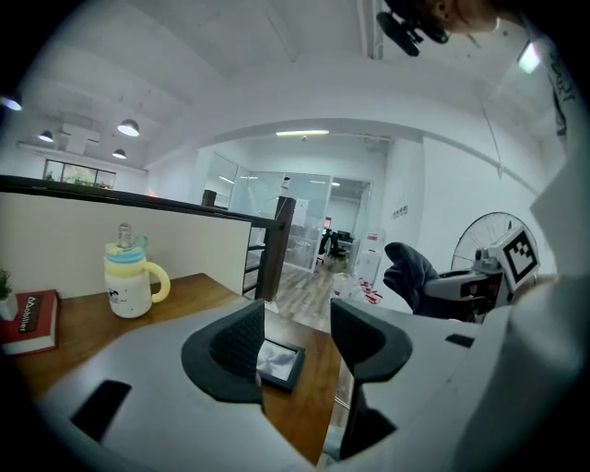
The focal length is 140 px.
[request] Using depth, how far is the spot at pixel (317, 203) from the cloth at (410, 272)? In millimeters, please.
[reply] Around 3256 mm, point to point.
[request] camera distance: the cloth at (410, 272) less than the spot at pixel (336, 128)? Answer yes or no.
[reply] Yes
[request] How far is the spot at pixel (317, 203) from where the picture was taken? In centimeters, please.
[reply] Roughly 331.3 cm.
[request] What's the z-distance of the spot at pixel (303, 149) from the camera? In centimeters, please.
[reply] Roughly 329.3 cm.
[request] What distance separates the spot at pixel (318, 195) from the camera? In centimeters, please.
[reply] The spot at pixel (318, 195) sits about 331.1 cm away.
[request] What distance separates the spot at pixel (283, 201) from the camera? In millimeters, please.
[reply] I'd say 1395 mm.
